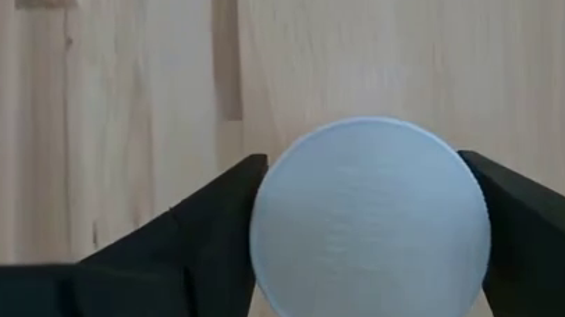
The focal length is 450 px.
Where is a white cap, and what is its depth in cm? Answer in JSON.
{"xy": [280, 227], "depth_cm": 8.1}
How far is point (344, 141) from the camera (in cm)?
8.5
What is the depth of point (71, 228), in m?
0.29
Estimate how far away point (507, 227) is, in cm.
8.1
